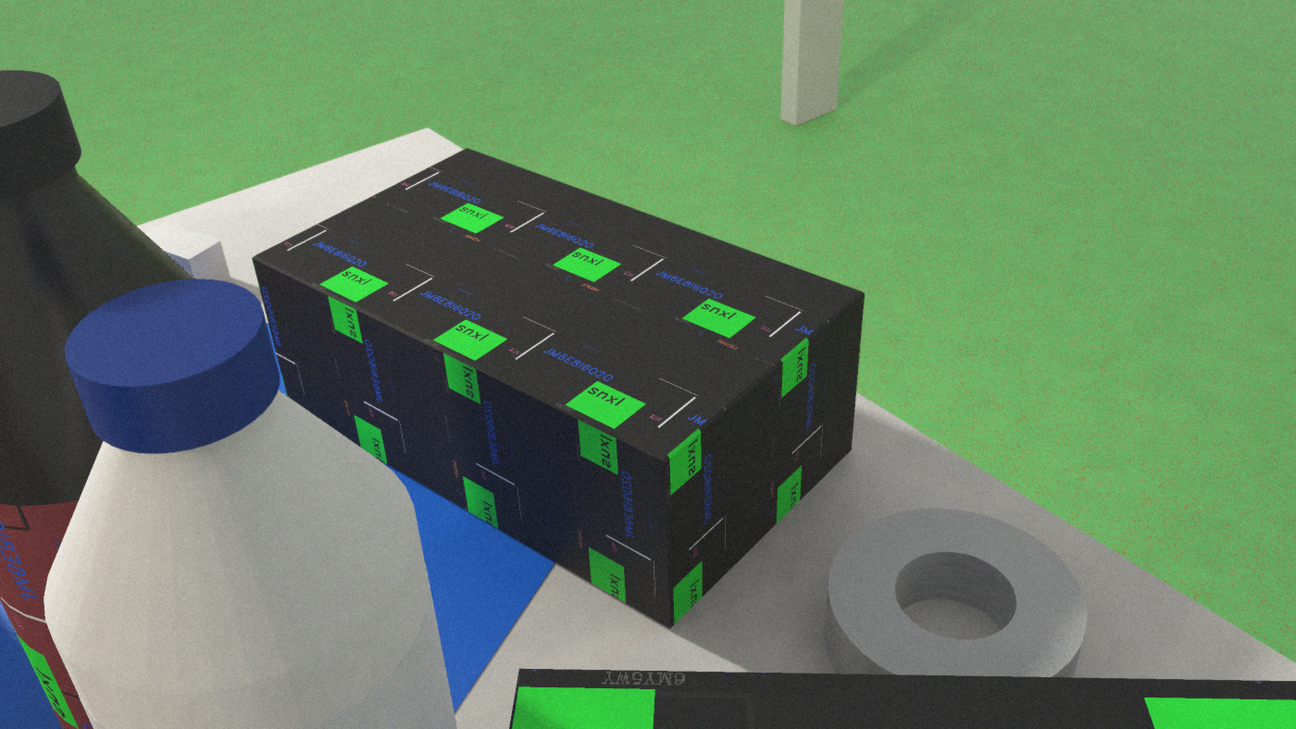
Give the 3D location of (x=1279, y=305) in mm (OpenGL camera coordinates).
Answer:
(1059, 99, -2061)

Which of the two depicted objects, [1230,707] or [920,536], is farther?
[920,536]

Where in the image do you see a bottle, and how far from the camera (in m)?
[232,538], 0.196 m

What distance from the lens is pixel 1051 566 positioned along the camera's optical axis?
33.8 cm

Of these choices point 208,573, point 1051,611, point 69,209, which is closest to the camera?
point 208,573

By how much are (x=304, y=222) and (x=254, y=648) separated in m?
0.379

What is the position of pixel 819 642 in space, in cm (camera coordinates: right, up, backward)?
(4.8, -7.8, -34.3)

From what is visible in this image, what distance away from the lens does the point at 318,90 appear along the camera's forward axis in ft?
9.593

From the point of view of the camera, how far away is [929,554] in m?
0.344

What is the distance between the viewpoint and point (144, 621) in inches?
7.70

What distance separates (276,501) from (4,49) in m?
3.516

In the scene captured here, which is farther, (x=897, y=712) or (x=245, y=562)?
(x=897, y=712)

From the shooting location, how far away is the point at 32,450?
9.20 inches

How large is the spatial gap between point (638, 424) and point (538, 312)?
0.062m

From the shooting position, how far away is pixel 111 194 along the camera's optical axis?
8.272 feet

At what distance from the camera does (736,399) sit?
1.085 ft

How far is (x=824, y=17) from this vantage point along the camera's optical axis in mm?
2578

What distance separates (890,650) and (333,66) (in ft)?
9.732
